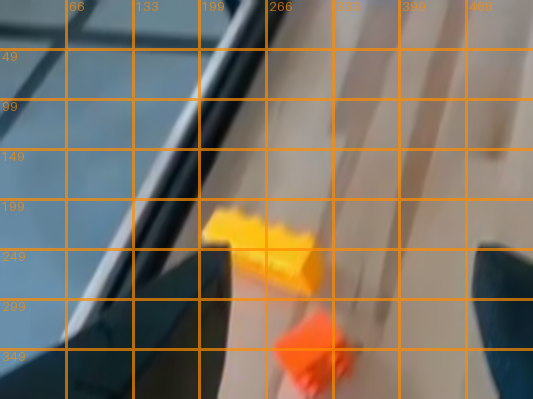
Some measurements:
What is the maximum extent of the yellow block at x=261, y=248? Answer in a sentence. I'd say 7.2 cm.
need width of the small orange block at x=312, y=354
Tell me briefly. Approximately 3.2 cm.
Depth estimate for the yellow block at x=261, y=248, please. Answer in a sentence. The depth is 32.8 cm.
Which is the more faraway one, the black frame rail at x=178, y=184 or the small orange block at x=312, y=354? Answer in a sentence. The black frame rail lies farther out.
